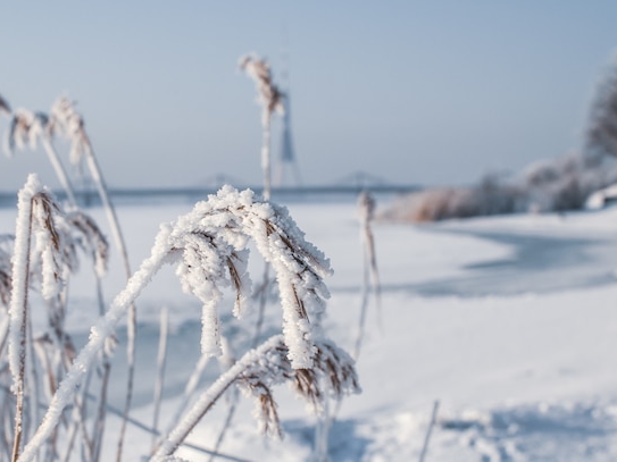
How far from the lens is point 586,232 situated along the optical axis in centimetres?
1380

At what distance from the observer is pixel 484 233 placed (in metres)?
13.9

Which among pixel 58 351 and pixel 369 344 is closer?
pixel 58 351

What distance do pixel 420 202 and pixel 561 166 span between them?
1497 centimetres

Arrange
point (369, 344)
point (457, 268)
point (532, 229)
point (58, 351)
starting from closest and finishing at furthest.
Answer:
point (58, 351) → point (369, 344) → point (457, 268) → point (532, 229)

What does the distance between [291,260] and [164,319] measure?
124 cm

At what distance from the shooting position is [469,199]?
19279 millimetres

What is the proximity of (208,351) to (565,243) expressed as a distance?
11.6 metres

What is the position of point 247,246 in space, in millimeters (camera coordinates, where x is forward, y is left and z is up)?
(588, 51, -13)

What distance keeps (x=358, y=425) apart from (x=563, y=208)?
1972 centimetres

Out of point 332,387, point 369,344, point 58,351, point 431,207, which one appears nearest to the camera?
point 332,387

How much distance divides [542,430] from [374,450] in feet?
1.88

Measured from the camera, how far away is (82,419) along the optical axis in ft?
4.34

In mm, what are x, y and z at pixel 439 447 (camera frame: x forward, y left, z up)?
(2276, -418, -695)

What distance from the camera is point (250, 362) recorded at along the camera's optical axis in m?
0.80

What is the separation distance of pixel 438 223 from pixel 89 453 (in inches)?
658

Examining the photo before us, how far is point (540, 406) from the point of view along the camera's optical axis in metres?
2.59

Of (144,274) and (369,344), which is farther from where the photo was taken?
(369,344)

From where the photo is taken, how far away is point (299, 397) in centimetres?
81

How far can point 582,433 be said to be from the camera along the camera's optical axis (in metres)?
2.35

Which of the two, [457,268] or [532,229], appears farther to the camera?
[532,229]

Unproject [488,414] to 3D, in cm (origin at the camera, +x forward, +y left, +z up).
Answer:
(245, -62, -63)

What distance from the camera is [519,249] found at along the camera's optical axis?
10.5 m
